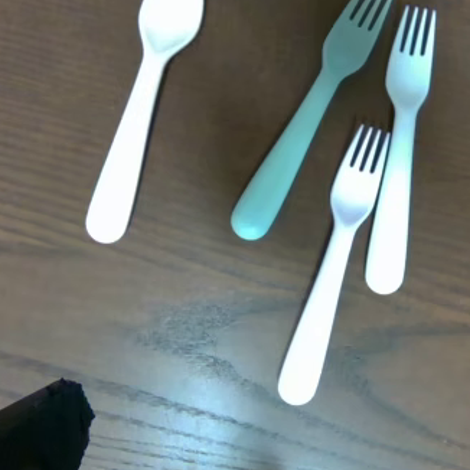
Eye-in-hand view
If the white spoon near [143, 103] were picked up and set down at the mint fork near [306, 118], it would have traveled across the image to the right.
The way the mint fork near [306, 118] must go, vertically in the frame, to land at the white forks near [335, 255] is down.
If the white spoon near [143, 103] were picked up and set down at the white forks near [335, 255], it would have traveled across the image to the right.
